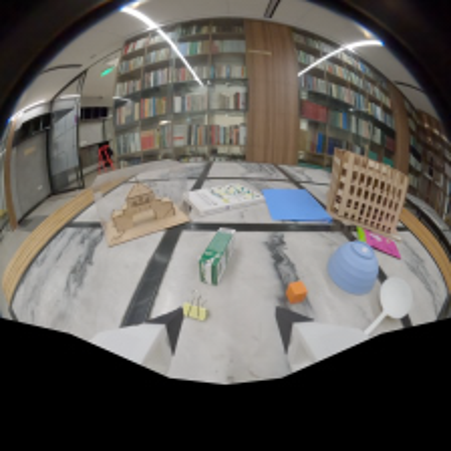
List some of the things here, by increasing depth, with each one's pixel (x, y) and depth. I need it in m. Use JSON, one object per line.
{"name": "yellow binder clip", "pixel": [194, 309], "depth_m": 0.269}
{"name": "orange cube", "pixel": [296, 290], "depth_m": 0.281}
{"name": "blue bowl", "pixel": [353, 266], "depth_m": 0.287}
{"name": "green and white box", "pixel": [216, 256], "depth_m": 0.327}
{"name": "wooden castle model", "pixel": [141, 214], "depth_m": 0.488}
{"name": "blue folder", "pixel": [282, 204], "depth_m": 0.670}
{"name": "white book", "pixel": [232, 196], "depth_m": 0.706}
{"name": "white book", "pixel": [180, 131], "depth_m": 1.972}

